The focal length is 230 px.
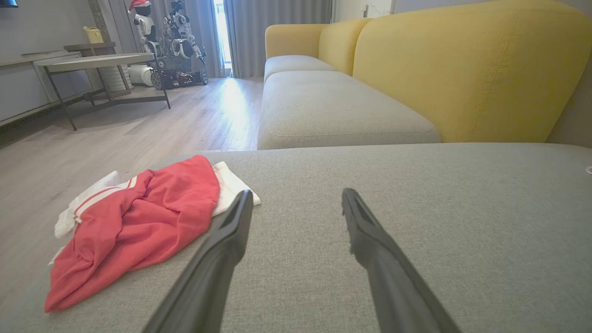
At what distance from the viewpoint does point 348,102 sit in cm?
81.4

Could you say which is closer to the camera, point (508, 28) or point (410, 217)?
point (410, 217)

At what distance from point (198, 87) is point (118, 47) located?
1.318 m

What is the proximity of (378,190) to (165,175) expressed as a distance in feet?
1.039

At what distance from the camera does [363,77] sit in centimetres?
137.7

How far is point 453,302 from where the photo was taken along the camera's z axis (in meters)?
0.200

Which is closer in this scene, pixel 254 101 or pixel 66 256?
pixel 66 256

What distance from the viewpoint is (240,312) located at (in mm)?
199

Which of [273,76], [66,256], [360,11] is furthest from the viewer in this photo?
[360,11]

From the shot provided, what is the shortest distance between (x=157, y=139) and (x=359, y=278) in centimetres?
162.7

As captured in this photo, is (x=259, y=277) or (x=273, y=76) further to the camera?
(x=273, y=76)

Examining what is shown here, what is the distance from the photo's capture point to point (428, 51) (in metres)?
0.789

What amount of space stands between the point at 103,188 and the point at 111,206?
52mm

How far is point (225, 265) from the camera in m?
0.074

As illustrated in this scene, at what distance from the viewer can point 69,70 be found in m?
1.508

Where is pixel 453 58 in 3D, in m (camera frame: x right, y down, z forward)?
(0.486, -0.366, 0.680)

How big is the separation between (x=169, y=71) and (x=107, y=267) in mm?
3340

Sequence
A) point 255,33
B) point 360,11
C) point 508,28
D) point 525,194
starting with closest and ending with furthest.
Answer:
point 525,194 → point 508,28 → point 360,11 → point 255,33

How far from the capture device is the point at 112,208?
25.9 cm

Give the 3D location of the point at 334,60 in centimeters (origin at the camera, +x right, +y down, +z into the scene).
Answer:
(33.6, -102.7, 197.2)

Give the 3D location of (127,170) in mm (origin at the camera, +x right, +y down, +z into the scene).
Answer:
(-877, -33, 1152)

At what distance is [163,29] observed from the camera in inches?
112.80

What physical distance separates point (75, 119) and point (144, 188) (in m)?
2.349
